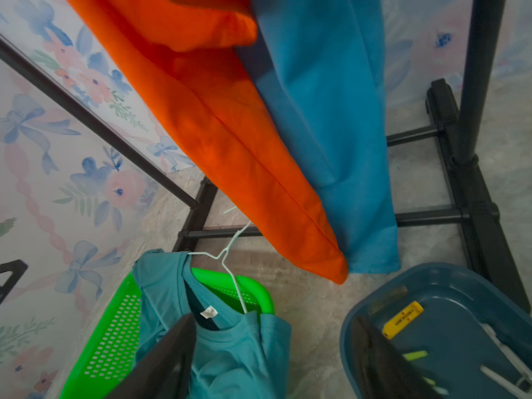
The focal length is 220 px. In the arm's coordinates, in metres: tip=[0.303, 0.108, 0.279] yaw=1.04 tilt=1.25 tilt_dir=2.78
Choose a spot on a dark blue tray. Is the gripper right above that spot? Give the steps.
Dark blue tray: at (460, 301)
Where the gripper would land: (379, 388)
Error right in the picture ~ 0.115 m
Error up in the picture ~ 0.070 m
Picture right, in the arm's axes = (cos(yaw), sin(yaw)) = (cos(1.04), sin(1.04)) = (0.506, 0.862)
Picture up, in the arm's axes = (-sin(yaw), cos(yaw)) = (-0.862, 0.506)
Move = error right * picture right + error up * picture up = 0.115 * (0.506, 0.862) + 0.070 * (-0.862, 0.506) = (-0.002, 0.135) m
New position = tip + move = (0.303, 0.108) + (-0.002, 0.135) = (0.301, 0.243) m
Distance to move = sqrt((-0.002)**2 + 0.135**2) = 0.135 m
Lined up (within 0.02 m)? 0.135 >= 0.02, so no
